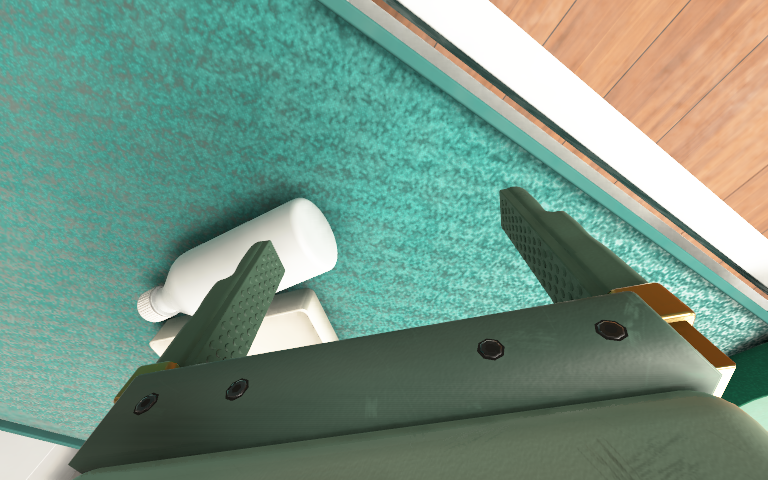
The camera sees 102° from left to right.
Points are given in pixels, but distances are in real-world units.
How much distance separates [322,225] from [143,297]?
0.601 feet

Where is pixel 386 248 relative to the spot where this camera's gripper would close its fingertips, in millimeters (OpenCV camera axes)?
(2, 12, 154)

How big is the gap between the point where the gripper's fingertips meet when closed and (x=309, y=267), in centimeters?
10.8

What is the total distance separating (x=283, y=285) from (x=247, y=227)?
5.5 cm

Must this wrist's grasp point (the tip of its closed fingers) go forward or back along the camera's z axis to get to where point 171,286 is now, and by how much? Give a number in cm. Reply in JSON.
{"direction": "forward", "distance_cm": 10.5}

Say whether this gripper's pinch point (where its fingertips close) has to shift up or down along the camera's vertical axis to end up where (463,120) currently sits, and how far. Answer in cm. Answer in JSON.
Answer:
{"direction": "up", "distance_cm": 9.1}

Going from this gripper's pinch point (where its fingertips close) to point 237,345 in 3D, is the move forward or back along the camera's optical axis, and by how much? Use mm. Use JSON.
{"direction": "back", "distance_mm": 41}

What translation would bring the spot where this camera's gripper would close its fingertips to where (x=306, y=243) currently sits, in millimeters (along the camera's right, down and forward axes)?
(-58, 6, 80)

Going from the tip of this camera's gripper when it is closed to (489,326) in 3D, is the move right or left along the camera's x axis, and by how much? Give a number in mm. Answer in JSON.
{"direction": "right", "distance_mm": 20}

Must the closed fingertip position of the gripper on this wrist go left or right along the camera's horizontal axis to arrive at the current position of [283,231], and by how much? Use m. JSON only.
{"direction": "left", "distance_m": 0.075}

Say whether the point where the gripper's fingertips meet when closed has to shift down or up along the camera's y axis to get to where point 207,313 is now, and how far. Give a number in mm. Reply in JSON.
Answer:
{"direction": "down", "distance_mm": 29}

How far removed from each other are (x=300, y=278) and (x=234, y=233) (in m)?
0.065

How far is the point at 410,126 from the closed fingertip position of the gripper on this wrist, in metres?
0.131

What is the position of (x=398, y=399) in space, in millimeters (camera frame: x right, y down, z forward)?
(2, 27, 53)

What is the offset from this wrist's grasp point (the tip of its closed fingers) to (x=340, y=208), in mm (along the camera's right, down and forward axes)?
(-40, -25, 132)

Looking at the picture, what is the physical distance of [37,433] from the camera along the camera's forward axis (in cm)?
46.6

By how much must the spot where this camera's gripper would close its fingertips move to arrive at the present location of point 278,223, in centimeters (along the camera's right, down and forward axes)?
(-8.0, -0.9, 8.2)

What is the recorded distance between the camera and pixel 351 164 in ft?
0.867

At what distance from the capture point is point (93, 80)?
0.232 m

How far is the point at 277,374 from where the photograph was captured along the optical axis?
0.064 metres
